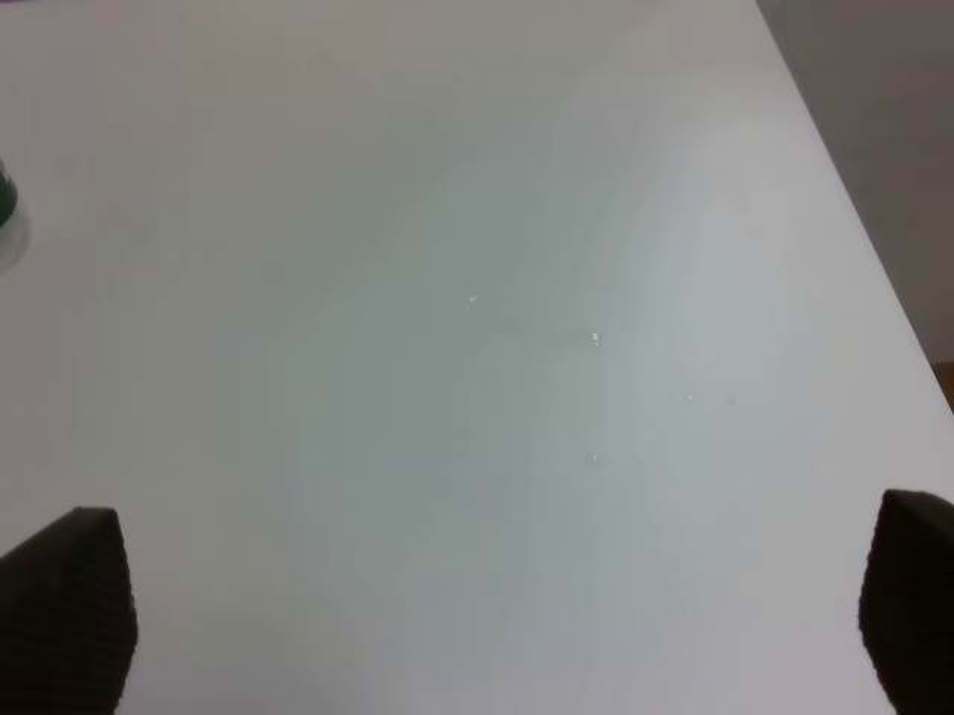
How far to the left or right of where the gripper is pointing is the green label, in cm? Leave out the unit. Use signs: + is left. 21.7
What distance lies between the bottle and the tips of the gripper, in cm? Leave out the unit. 41.2
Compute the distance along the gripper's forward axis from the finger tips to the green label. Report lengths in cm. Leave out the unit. 34.2
